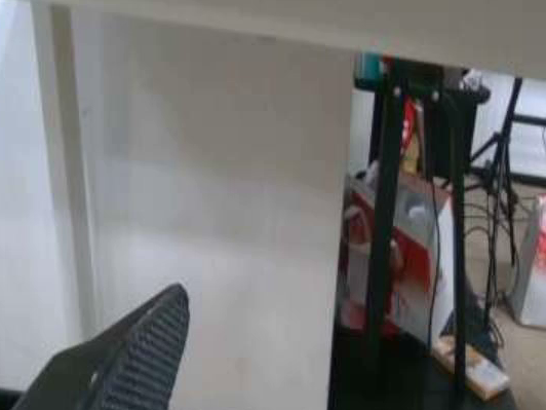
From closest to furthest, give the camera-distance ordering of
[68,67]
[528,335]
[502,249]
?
[68,67], [528,335], [502,249]

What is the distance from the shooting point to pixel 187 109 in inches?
34.36

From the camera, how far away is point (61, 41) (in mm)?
798

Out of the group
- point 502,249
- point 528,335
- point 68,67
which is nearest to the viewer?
point 68,67

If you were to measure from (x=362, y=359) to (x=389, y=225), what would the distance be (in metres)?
0.25

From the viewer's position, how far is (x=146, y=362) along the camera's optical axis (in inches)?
3.91

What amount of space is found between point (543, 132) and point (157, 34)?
254.2 cm

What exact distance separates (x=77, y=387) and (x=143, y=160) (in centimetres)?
84.2

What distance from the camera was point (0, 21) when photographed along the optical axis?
2.921 ft

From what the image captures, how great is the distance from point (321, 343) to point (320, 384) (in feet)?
0.23

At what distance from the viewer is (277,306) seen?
938 mm

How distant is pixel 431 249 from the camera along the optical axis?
102.8 centimetres

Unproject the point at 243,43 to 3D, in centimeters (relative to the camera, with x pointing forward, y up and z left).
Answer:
(83.0, 19.2, 4.1)

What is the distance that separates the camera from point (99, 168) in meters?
0.92

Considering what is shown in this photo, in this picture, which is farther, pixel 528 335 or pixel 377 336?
pixel 528 335

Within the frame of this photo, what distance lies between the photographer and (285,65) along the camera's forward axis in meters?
0.83

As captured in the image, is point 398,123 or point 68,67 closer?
point 68,67

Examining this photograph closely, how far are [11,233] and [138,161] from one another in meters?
0.27

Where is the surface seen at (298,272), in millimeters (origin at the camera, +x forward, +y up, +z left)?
(916, -95, -51)

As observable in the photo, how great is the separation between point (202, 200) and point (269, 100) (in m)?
0.18

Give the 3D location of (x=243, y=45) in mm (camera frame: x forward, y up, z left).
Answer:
(830, 189, 41)

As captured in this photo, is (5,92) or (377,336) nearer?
(5,92)

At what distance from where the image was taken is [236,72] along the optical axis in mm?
846
